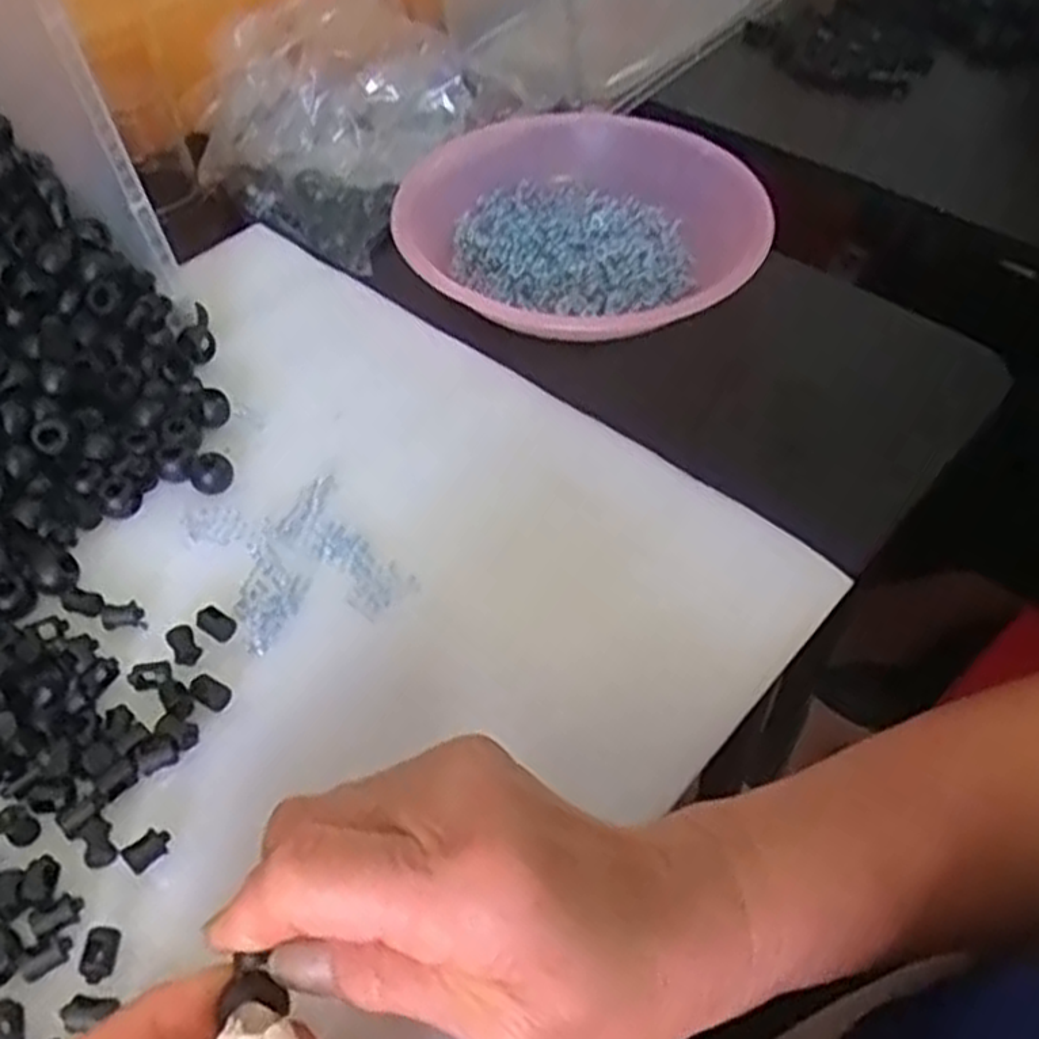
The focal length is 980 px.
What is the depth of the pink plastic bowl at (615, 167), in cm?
52.0
